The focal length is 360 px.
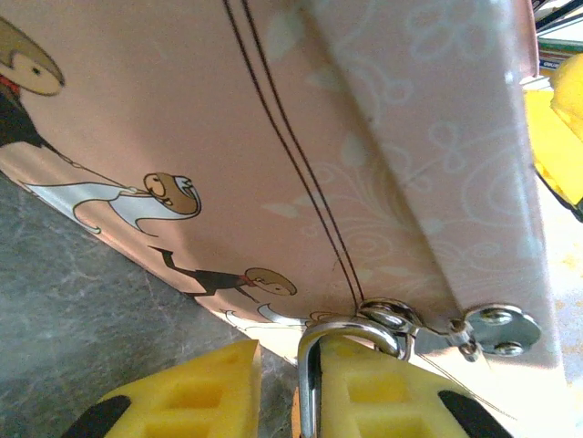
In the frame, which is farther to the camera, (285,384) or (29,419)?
(285,384)

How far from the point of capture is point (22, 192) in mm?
72

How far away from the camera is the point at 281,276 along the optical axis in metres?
0.079

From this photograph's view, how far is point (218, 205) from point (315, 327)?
0.125 feet

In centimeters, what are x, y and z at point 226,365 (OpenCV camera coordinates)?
(-1.3, 3.0, 7.4)

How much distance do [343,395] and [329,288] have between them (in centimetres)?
2.3

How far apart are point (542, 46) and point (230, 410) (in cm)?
34.8

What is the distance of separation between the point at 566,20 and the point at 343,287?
305 mm

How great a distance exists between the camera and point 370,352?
78mm

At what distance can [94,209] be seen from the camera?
7.4 centimetres

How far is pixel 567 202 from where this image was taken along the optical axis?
18.9cm

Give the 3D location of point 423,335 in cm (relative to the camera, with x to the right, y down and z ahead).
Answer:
(3.3, 2.8, 8.5)

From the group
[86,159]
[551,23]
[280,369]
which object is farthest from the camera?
[551,23]

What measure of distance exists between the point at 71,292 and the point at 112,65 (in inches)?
2.09

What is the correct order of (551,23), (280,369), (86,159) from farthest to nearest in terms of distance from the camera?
(551,23), (280,369), (86,159)

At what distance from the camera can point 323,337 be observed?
0.278 ft

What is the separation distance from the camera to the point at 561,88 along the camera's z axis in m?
0.122

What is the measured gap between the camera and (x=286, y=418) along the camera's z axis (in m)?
0.131

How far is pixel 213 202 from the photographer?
0.063 m

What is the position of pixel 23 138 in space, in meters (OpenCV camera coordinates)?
(-0.045, -0.014, 0.061)

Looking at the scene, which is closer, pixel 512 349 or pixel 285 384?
pixel 512 349

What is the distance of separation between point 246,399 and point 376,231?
0.037 meters

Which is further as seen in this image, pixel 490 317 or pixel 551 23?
pixel 551 23
